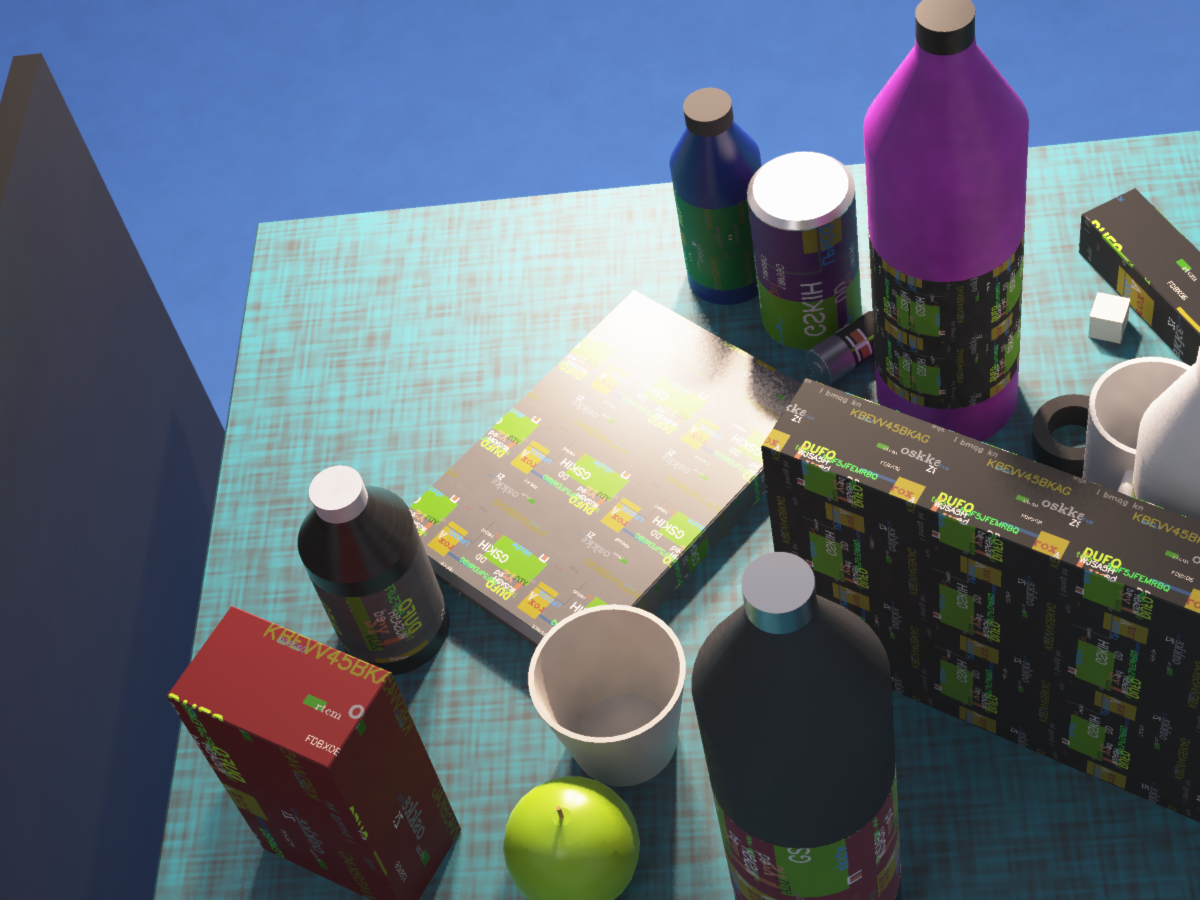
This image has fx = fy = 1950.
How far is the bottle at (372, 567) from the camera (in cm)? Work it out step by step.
True size: about 6.5 cm
Edges: (317, 593), (423, 545)
Apparent size = sqrt((423 - 317)^2 + (593 - 545)^2) = 116 px
Depth = focal length * true size / apparent size = 1950 * 6.5 / 116 = 109.3 cm
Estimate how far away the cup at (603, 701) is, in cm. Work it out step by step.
True size: about 9.6 cm
Edges: (594, 778), (615, 605)
Apparent size = sqrt((615 - 594)^2 + (778 - 605)^2) = 174 px
Depth = focal length * true size / apparent size = 1950 * 9.6 / 174 = 107.6 cm
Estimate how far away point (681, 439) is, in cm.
121.0
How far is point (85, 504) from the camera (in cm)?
131.7
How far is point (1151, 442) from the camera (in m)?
0.953
